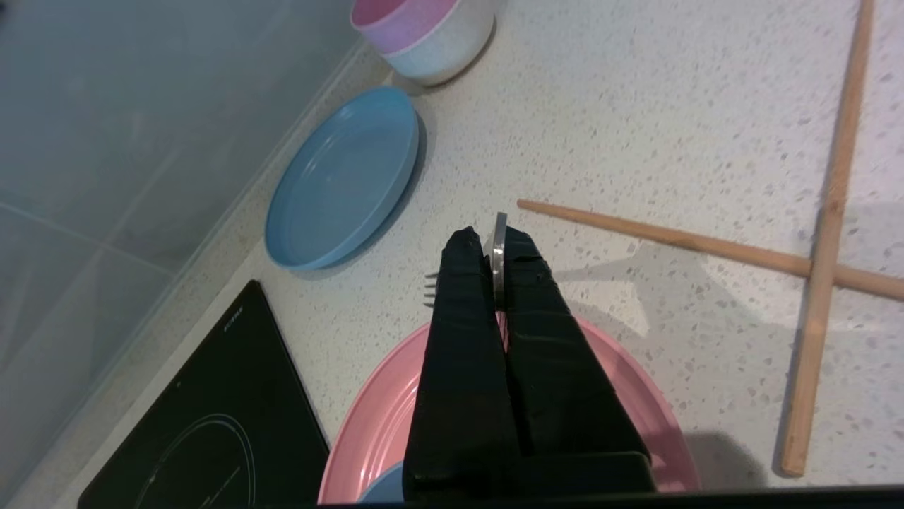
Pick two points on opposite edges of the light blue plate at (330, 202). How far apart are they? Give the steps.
Physical size ~ 20.5 cm
Endpoints: (287, 268), (403, 93)
Size in pixels = sqrt((403 - 287)**2 + (268 - 93)**2) = 210 px
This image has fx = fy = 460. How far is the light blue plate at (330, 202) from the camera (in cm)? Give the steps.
Distance from the camera = focal length * physical size / size in pixels = 460 * 20.5 / 210 = 44.9 cm
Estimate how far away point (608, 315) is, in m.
0.246
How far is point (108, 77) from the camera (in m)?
0.462
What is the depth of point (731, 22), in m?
0.280
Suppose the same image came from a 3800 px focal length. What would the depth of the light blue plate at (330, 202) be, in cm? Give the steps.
Distance from the camera = focal length * physical size / size in pixels = 3800 * 20.5 / 210 = 371.0 cm
